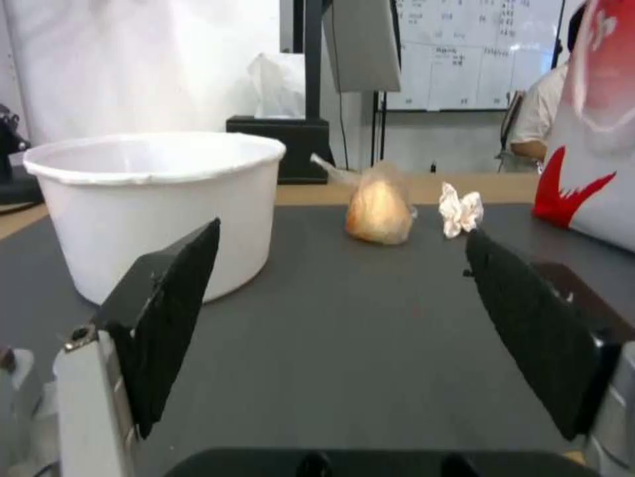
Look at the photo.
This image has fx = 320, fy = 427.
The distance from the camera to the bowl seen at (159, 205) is 22.0 centimeters.
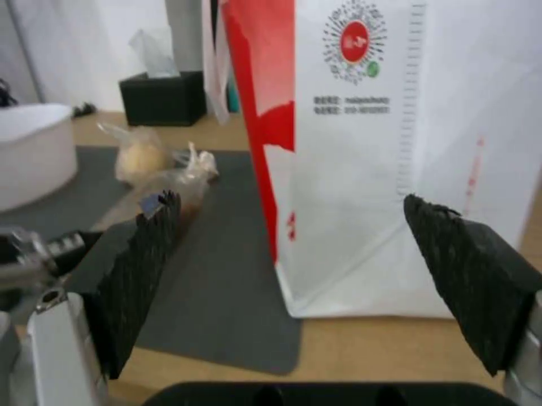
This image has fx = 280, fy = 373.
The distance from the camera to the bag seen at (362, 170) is 22.6 centimeters.
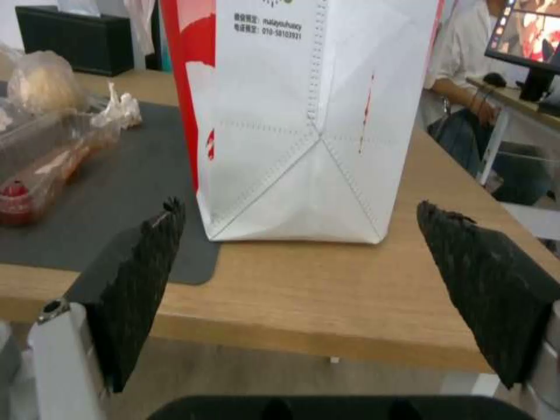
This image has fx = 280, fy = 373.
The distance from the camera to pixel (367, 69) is 25.5 centimeters.
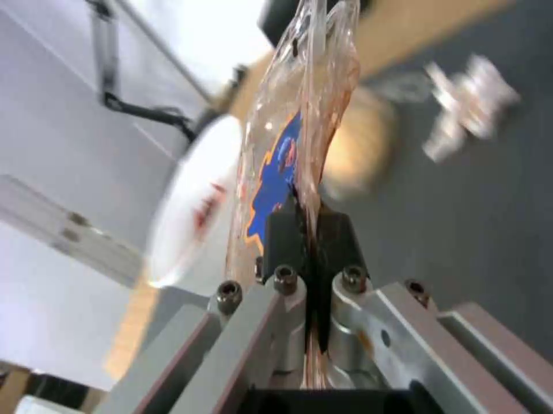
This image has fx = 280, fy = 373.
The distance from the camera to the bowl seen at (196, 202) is 52.5 centimeters.
